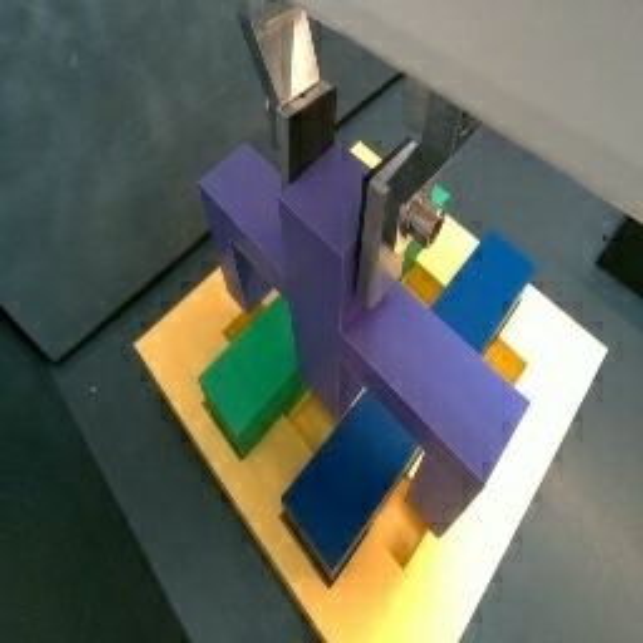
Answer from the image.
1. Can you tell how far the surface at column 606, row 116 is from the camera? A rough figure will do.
2 inches
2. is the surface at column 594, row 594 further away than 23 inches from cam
no
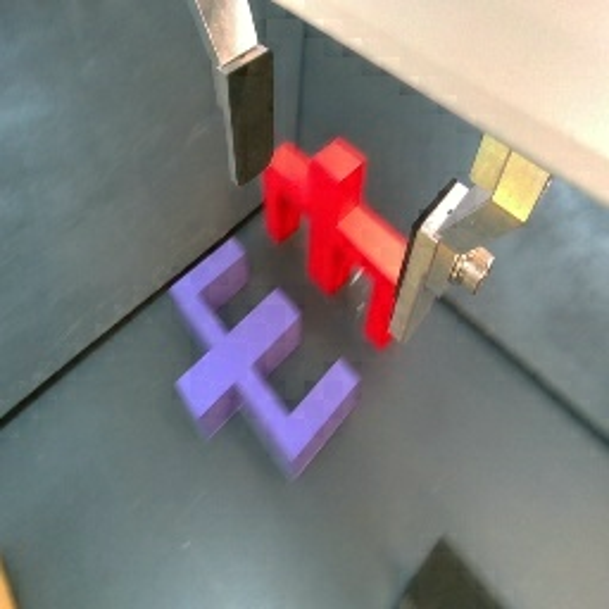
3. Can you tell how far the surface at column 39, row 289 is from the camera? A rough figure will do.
12 inches
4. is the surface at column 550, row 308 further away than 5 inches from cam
yes
